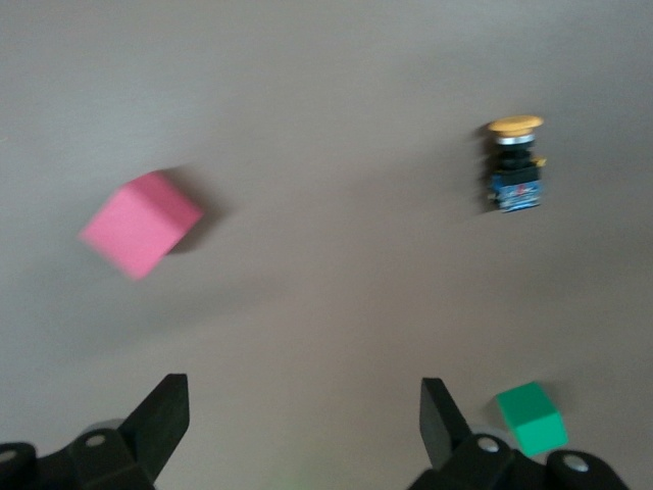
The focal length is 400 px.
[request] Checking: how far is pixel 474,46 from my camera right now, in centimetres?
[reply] about 32.9 cm
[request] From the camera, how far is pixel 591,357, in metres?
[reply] about 0.443 m
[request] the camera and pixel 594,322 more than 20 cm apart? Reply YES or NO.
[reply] YES
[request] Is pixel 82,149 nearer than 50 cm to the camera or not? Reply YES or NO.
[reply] YES
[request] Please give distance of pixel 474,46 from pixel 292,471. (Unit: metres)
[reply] about 0.500 m
